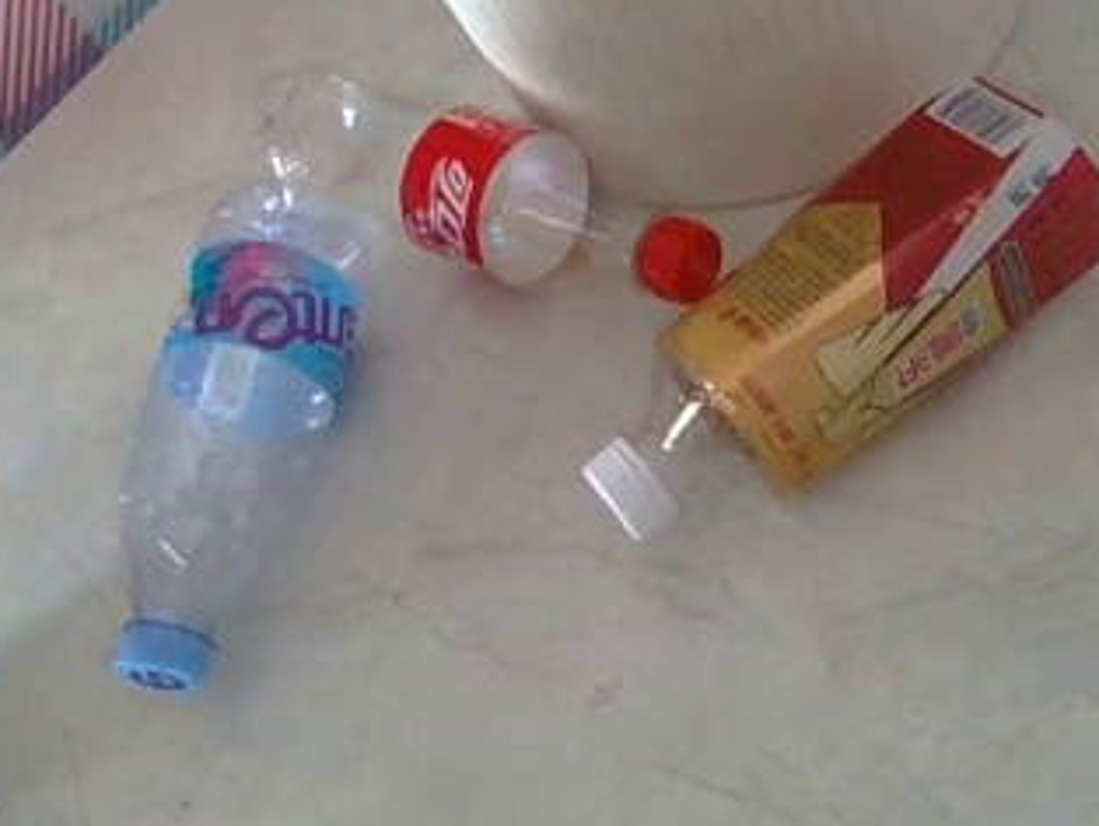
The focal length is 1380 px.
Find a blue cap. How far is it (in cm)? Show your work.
Position in the image: (166, 659)
Endpoints: (122, 647), (207, 668)
Apparent size = √((207 - 122)² + (668 - 647)²) = 88 px
Actual size ≈ 3.0 cm
Distance from the camera = focal length × actual size / apparent size = 1380 × 3.0 / 88 = 47.0 cm
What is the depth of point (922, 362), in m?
0.42
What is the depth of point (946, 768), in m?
0.37
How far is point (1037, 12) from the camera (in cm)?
53.7
